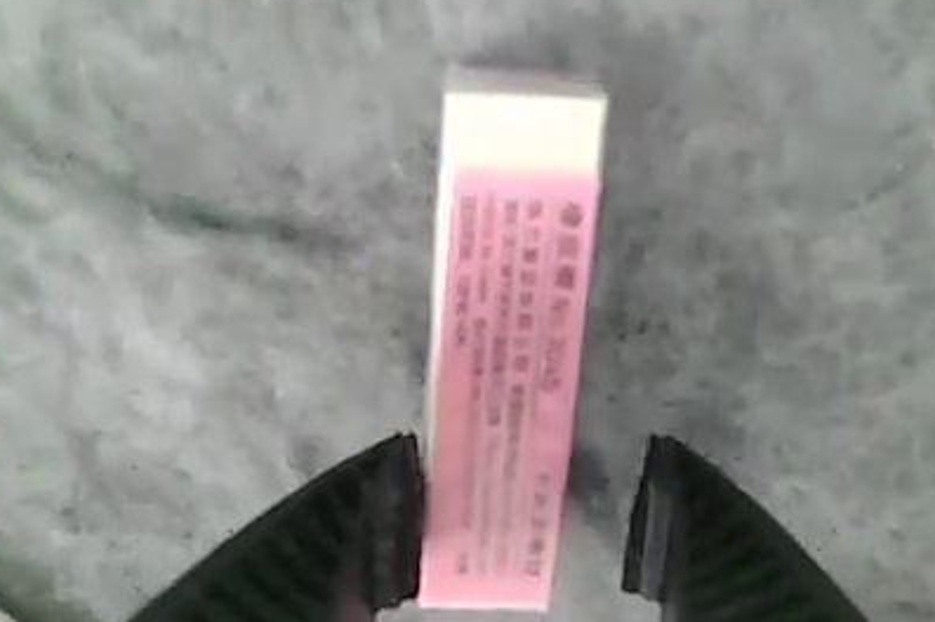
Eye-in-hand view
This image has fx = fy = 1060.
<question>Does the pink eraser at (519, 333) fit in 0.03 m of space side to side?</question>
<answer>yes</answer>
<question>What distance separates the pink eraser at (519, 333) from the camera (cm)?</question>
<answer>approx. 11.6 cm</answer>
